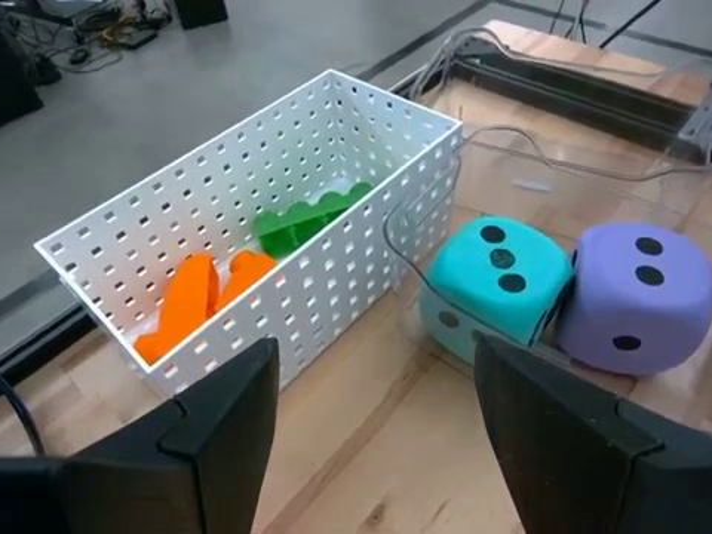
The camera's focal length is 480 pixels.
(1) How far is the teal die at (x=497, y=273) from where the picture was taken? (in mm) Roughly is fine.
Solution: The depth is 320 millimetres.
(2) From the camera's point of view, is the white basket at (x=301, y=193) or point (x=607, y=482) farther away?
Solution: Farther: the white basket at (x=301, y=193)
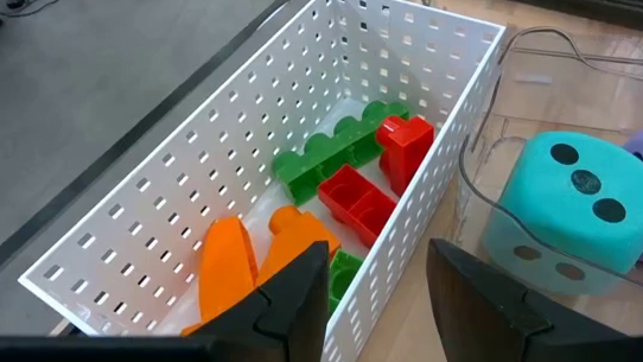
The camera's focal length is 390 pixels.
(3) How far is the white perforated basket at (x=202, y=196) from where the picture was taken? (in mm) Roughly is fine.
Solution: The depth is 272 millimetres.
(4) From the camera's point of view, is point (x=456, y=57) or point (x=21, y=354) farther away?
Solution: Farther: point (x=456, y=57)
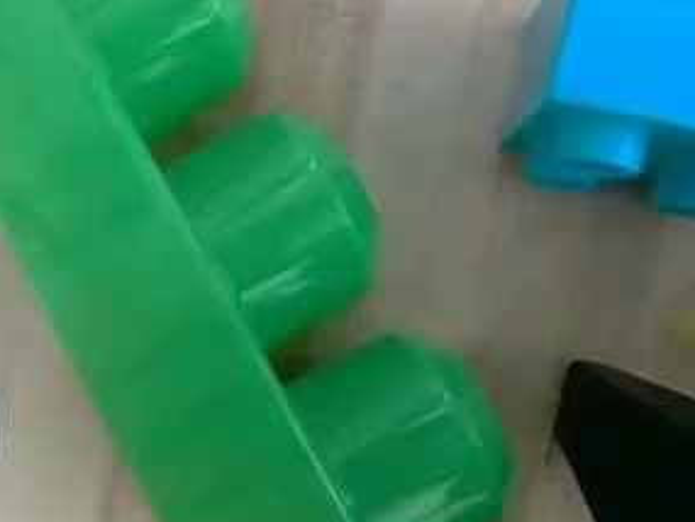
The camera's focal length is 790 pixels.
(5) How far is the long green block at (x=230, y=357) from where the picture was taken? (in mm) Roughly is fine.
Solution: The depth is 79 millimetres.
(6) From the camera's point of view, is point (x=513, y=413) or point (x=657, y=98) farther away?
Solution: Farther: point (x=513, y=413)
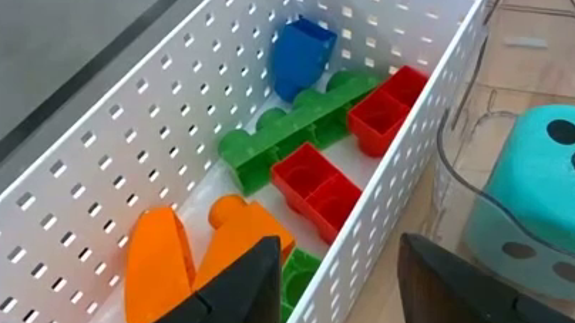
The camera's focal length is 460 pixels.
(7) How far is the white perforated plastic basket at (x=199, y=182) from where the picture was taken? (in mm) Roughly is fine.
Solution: The depth is 333 millimetres.
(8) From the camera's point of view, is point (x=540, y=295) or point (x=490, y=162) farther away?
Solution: Farther: point (x=490, y=162)
